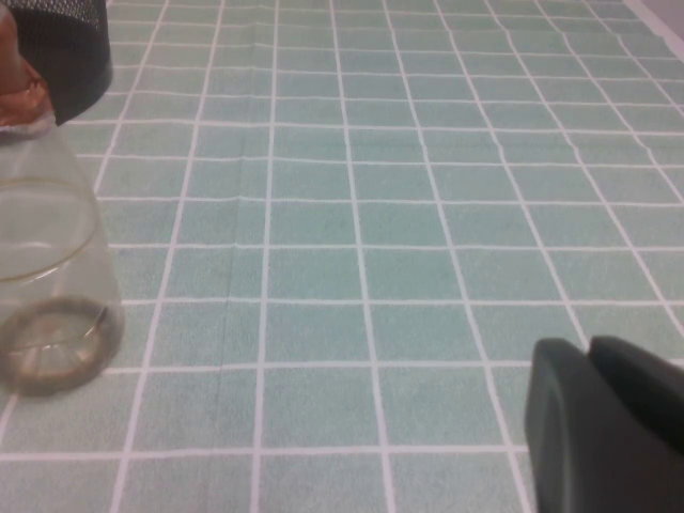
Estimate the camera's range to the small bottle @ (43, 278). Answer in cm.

Around 23.9 cm.

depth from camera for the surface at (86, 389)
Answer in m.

About 0.272 m from the camera.

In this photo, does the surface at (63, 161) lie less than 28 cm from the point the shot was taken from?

yes

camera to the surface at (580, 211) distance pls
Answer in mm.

Somewhere near 378 mm.

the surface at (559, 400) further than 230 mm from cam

no

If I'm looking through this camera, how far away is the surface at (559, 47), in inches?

21.1 in.

